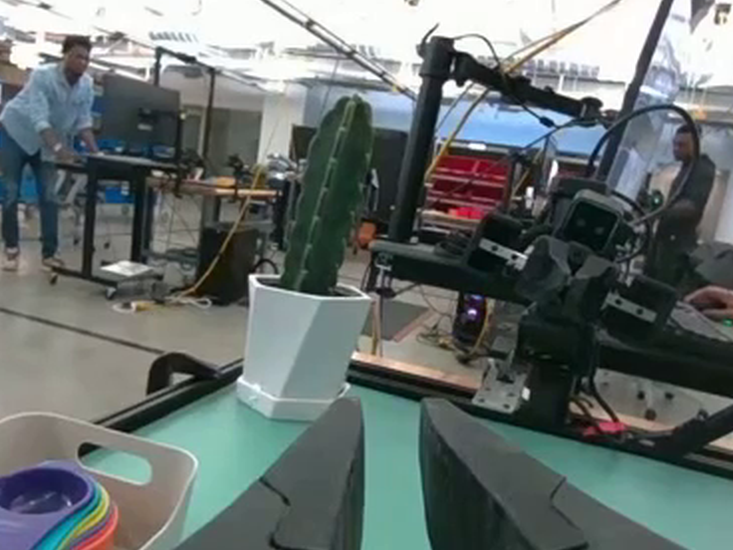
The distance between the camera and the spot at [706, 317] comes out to 1.24 m.
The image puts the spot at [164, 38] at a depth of 5.65 m.
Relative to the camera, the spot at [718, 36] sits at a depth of 4.93 m.
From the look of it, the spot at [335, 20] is 5.40 m from the camera.
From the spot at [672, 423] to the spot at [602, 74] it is 4.72 m.
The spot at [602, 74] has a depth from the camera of 5.05 m.
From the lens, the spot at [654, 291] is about 0.60 m away.
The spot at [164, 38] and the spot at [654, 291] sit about 5.83 m from each other.
